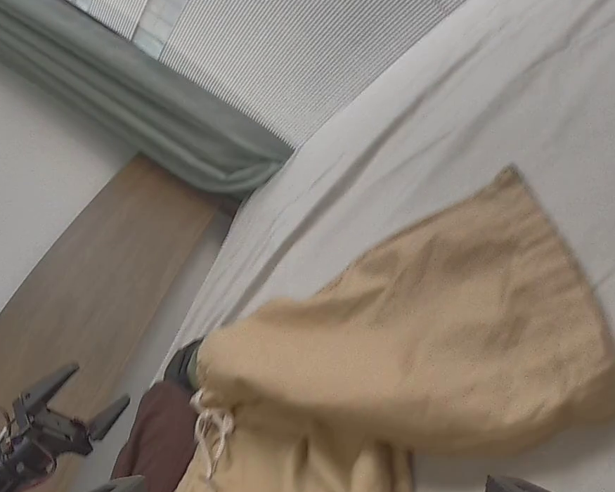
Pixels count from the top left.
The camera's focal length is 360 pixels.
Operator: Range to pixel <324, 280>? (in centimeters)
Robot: 45.8 centimeters
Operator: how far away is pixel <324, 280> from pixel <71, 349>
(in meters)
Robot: 0.846 meters
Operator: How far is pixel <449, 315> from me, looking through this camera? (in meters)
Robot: 0.248 meters
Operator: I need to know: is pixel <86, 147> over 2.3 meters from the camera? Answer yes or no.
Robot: no
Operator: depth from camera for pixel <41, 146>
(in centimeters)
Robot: 116.7 centimeters
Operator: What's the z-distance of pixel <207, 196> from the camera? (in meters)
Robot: 1.443 meters
